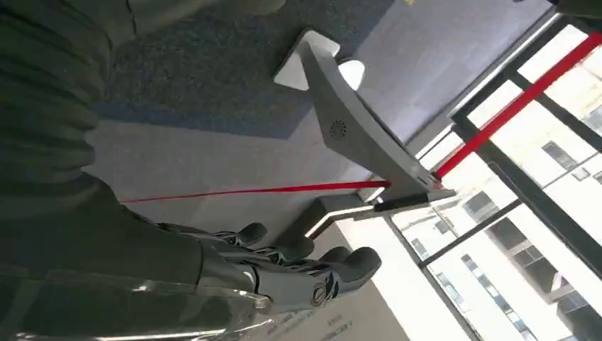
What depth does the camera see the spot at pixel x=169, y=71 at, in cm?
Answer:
The distance between the lens and the spot at pixel x=169, y=71 is 134.2 cm.
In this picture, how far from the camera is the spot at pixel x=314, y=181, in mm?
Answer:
The range from the camera to the spot at pixel x=314, y=181 is 3028 mm.
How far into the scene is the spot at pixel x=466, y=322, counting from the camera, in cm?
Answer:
Seen from the camera, the spot at pixel x=466, y=322 lies at a depth of 335.1 cm.
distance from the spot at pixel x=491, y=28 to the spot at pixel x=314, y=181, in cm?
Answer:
The estimated distance from the spot at pixel x=314, y=181 to the spot at pixel x=491, y=28 is 197.2 cm.
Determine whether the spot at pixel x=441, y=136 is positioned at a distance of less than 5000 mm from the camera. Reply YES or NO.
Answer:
YES
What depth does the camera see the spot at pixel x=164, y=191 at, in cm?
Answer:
The estimated depth of the spot at pixel x=164, y=191 from the camera is 199.7 cm.
